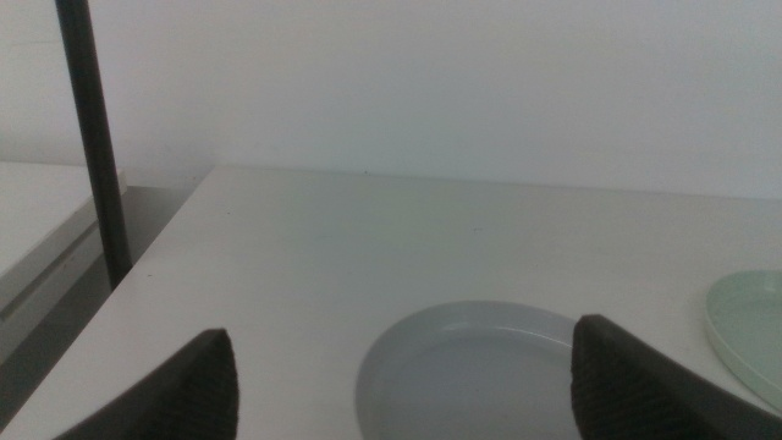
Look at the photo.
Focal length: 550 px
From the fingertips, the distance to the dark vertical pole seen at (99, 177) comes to 0.36 m.
